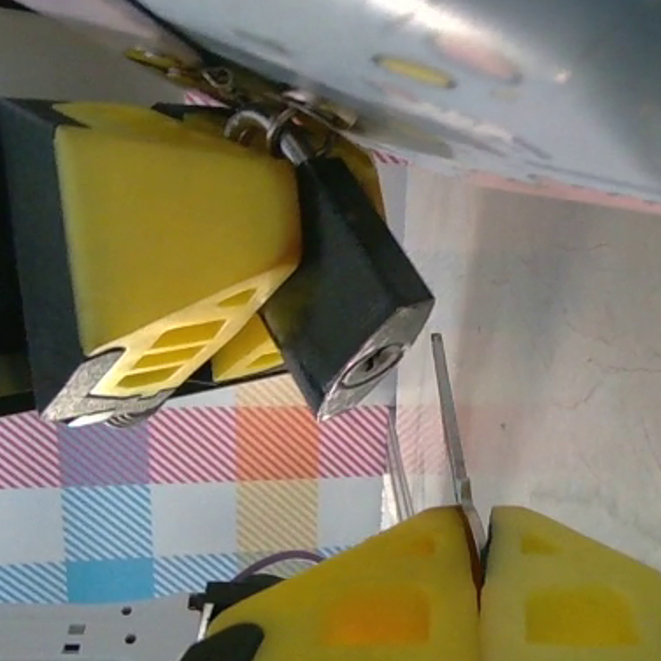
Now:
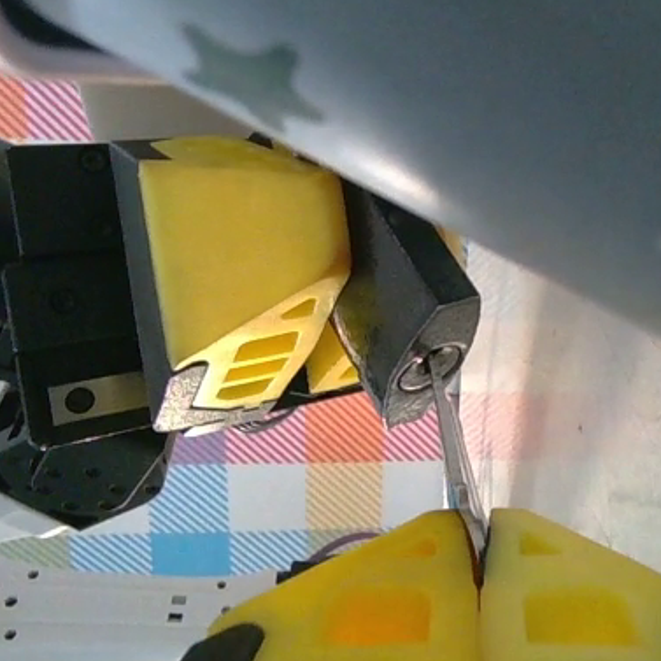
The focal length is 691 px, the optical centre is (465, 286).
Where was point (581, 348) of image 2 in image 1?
[503, 340]
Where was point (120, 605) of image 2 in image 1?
[8, 638]
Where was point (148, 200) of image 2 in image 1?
moved
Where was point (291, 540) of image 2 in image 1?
[220, 564]
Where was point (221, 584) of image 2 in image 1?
[126, 610]
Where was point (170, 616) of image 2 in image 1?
[66, 647]
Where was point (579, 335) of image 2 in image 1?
[501, 327]
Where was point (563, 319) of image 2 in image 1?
[487, 313]
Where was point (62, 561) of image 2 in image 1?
out of view
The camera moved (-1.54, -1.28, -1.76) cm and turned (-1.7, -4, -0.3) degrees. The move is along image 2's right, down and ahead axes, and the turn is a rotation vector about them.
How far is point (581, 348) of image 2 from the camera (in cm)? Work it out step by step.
Same point in image 1: (503, 340)
Lens distortion: small
With the camera's turn undone = (503, 340) rotated by (1.7, 4, 0.3) degrees = (551, 320)
Disparity in x = 551 - 581 = -30 px
Pixels from centre = 551 - 465 = 86 px
Depth = (focal length * move right - pixels from centre * move ahead) / disparity = (691 * (-1.54) - 86 * (-1.76)) / (-30) = (-1064.14 - (-151.36)) / (-30) = -912.78 / (-30) = 30.4 cm
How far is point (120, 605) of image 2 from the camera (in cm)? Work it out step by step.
Same point in image 1: (8, 638)
Lens distortion: small
With the camera's turn undone = (8, 638) rotated by (1.7, 4, 0.3) degrees = (78, 596)
Disparity in x = 78 - 120 = -42 px
Pixels from centre = 78 - 465 = -387 px
Depth = (focal length * move right - pixels from centre * move ahead) / disparity = (691 * (-1.54) - (-387) * (-1.76)) / (-42) = (-1064.14 - 681.12) / (-42) = -1745.26 / (-42) = 41.6 cm
